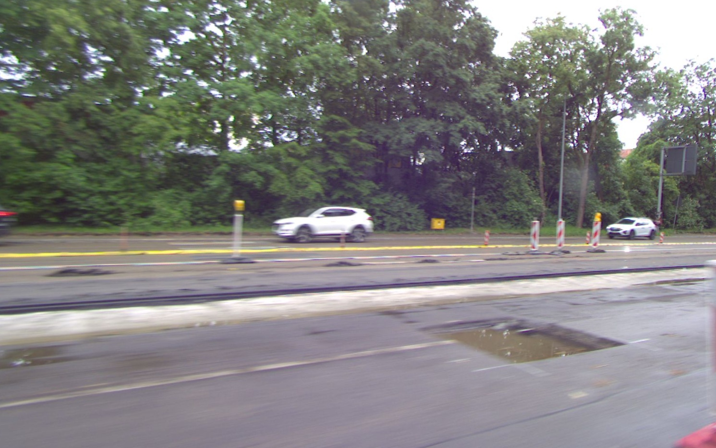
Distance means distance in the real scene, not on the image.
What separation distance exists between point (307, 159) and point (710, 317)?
78.0ft

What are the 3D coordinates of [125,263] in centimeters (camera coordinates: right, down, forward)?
(-558, 90, 1188)

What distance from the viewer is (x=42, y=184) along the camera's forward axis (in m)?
20.5

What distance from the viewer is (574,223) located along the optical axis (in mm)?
35165

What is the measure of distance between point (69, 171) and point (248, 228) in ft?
25.2

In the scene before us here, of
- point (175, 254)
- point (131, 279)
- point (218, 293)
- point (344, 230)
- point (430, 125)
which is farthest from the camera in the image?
point (430, 125)

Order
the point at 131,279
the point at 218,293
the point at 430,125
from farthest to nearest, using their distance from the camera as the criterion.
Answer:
the point at 430,125, the point at 131,279, the point at 218,293

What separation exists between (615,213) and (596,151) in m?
5.34

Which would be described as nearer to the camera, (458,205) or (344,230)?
(344,230)

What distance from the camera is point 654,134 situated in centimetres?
4600

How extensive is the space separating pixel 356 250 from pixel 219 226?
9401 millimetres

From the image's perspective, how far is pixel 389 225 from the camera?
90.3ft

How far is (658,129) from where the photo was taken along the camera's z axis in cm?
4823

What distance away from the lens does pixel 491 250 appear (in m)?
17.6

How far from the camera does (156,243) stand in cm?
1783

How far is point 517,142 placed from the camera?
128ft

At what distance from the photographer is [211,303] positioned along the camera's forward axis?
7.88 metres

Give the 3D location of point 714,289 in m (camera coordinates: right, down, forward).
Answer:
(2.58, 0.46, 3.23)

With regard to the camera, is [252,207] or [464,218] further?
[464,218]

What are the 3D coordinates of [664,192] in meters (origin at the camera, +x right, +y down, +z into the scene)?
(29.02, -2.84, 42.57)

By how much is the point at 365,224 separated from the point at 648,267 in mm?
12382

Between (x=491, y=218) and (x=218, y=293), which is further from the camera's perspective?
(x=491, y=218)

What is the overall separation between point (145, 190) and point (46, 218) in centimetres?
392
